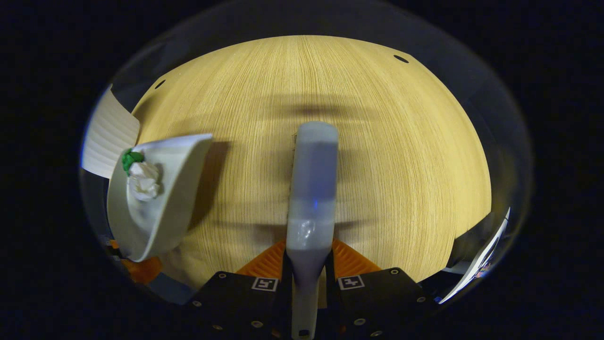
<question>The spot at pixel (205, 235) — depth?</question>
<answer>Roughly 13.2 centimeters.</answer>
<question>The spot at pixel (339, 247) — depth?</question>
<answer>Roughly 10.6 centimeters.</answer>
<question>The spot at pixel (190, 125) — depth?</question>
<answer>Roughly 15.5 centimeters.</answer>
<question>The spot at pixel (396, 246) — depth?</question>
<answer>Roughly 13.0 centimeters.</answer>
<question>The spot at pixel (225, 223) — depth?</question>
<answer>Roughly 13.5 centimeters.</answer>
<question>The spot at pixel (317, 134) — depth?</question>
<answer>Roughly 10.8 centimeters.</answer>
